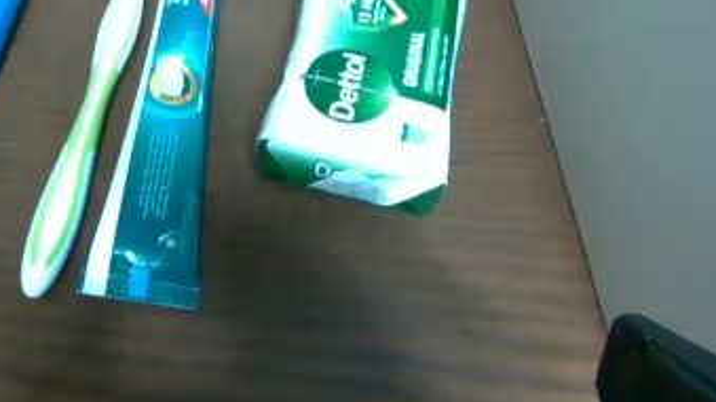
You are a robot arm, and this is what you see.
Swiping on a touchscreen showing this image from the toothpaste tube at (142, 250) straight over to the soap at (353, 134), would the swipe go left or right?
right
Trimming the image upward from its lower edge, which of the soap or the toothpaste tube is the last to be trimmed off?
the soap
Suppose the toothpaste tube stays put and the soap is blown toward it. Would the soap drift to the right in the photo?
no
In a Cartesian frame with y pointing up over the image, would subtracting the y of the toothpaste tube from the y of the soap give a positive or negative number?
positive
